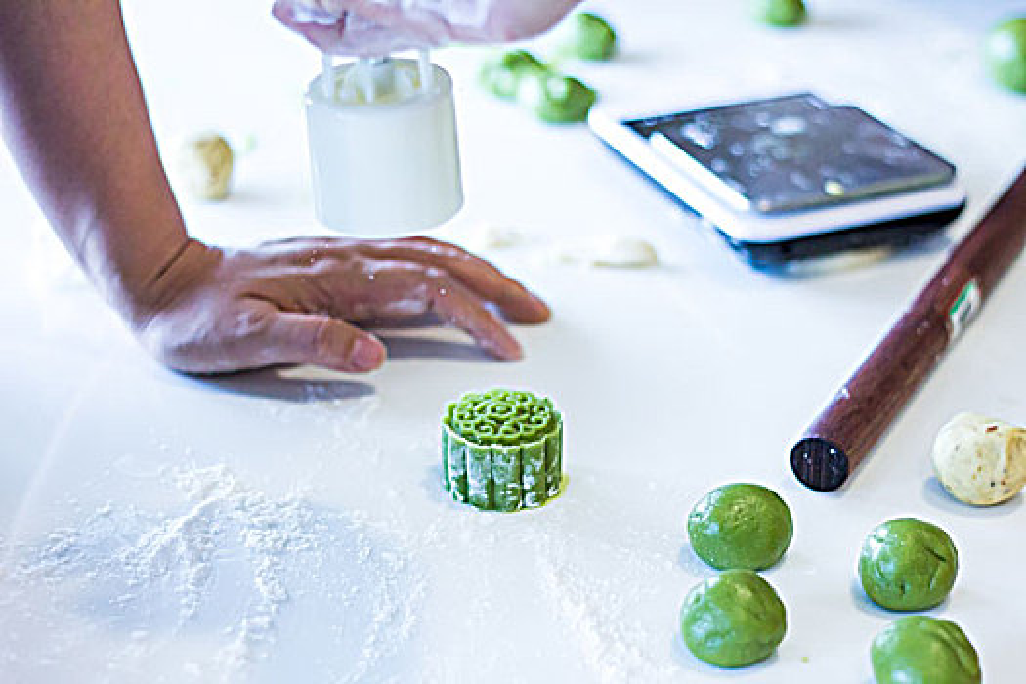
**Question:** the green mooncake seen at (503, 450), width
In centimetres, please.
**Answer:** 5.1 cm

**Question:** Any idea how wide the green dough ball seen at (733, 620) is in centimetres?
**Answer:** 3.9 cm

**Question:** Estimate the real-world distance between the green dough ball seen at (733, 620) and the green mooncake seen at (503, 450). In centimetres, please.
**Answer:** 12.5 cm

